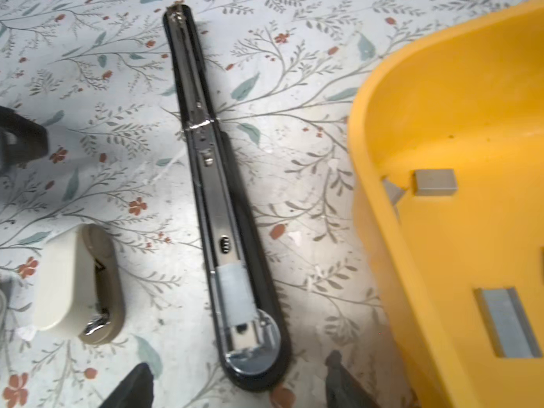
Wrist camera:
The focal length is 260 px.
The real-world length of the small cream stapler at (79,308) comes to approximately 61 millimeters.
